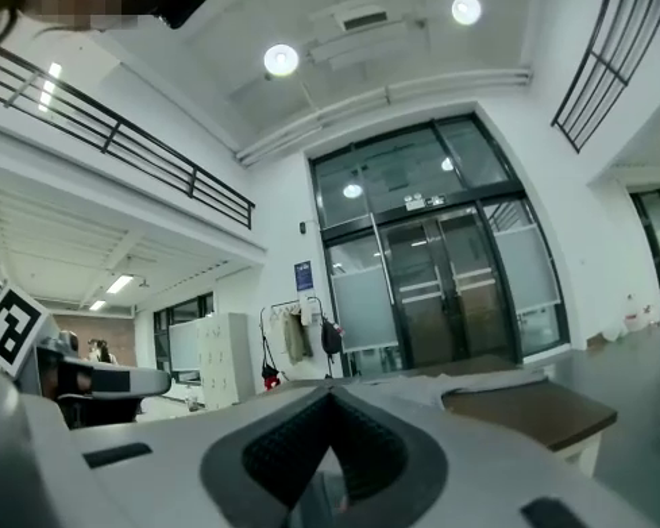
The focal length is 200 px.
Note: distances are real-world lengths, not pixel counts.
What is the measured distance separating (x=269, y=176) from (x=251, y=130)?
1.25 meters

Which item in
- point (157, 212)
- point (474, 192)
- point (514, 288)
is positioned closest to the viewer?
point (157, 212)

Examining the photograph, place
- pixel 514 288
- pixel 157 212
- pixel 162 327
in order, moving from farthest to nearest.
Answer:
pixel 162 327, pixel 514 288, pixel 157 212

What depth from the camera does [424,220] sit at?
116.65 inches

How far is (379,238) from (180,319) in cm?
543.2

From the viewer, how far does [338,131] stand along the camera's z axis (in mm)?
3621

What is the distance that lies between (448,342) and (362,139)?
12.798ft

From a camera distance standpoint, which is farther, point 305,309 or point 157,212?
point 305,309

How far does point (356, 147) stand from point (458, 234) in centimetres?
254.0

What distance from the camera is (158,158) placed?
83.65 inches

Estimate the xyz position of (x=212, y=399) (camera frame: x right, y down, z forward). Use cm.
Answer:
(-201.9, 224.3, 271.7)

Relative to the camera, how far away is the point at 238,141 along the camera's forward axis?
3821 mm

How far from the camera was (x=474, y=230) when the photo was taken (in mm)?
2656

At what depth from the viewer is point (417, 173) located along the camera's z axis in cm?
326.3

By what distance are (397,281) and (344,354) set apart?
1380 millimetres

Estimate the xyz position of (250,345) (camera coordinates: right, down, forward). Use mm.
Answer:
(-1386, 1377, 3200)

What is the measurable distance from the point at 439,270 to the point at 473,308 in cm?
71.3

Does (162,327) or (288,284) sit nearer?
(288,284)

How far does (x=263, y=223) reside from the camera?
146.11 inches

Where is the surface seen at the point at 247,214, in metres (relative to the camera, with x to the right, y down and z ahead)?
(-1.552, -0.969, 3.712)

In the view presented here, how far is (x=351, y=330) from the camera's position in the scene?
3.01 m

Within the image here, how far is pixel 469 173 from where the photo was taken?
9.590 ft

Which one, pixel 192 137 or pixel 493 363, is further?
pixel 192 137
